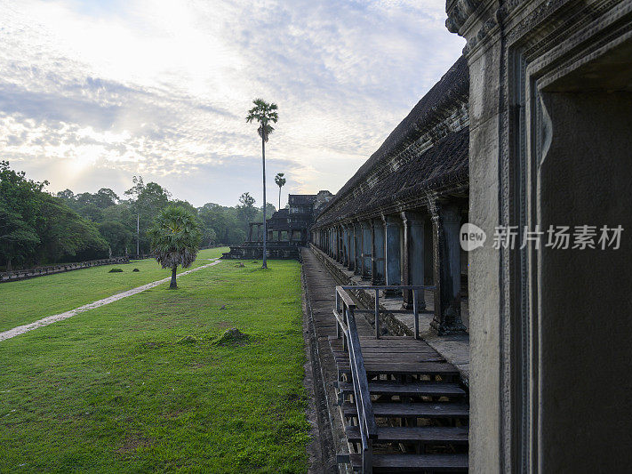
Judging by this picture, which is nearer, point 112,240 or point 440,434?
point 440,434

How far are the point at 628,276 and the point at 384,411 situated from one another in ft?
9.06

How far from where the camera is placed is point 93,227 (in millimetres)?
48311

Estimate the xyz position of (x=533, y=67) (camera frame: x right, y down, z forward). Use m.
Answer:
(1.27, -0.99, 2.23)

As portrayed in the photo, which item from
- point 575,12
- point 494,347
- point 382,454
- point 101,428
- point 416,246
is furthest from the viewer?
point 416,246

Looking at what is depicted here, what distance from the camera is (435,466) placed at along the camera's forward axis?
3445 millimetres

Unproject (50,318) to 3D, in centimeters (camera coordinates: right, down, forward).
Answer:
(-1020, 314, 1384)

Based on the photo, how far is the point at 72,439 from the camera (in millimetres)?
5183

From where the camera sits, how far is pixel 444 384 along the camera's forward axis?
14.2ft

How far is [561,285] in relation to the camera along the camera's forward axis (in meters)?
2.10

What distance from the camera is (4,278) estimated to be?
27751 millimetres

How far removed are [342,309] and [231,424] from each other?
2.40 metres

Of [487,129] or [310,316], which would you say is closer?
[487,129]

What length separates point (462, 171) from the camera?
4.46 meters

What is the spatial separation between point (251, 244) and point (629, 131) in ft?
158

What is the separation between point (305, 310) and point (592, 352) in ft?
39.3

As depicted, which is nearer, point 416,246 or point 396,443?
point 396,443

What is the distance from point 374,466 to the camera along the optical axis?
3.42 m

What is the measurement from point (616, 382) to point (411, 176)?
5407 millimetres

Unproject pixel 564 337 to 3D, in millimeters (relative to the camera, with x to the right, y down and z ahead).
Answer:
(1357, 549, 2086)

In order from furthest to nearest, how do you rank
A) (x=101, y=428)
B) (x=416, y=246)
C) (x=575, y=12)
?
(x=416, y=246)
(x=101, y=428)
(x=575, y=12)

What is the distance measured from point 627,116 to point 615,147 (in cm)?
18

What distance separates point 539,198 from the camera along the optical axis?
2138 millimetres
